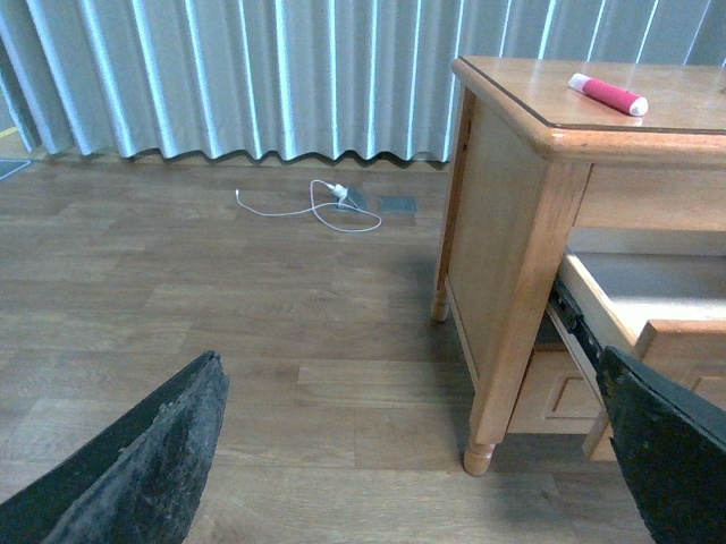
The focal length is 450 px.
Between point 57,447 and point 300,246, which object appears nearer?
point 57,447

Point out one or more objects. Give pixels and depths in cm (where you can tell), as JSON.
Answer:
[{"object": "marker", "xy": [607, 95], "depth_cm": 42.3}, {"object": "white cord", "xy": [312, 209]}]

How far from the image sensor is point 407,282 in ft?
3.553

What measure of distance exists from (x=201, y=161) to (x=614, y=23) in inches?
57.45

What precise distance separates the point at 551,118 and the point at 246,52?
1.362 metres

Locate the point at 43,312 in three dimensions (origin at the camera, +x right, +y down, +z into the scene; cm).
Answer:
(-67.3, 7.1, 94.6)

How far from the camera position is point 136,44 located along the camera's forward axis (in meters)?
1.457

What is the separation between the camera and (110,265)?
109.5cm

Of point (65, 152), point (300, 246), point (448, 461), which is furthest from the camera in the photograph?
point (65, 152)

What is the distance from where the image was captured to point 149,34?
1.446 meters

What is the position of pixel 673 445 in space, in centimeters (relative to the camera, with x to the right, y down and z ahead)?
(5.3, 2.9, 7.6)

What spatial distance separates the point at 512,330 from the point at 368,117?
1276 millimetres

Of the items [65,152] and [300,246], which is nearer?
[300,246]

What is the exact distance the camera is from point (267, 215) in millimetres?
1345

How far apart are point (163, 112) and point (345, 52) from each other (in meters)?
0.664

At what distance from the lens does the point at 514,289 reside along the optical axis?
1.502 feet

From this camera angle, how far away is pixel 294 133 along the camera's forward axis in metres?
1.636

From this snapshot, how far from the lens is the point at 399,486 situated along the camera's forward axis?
64.4 cm
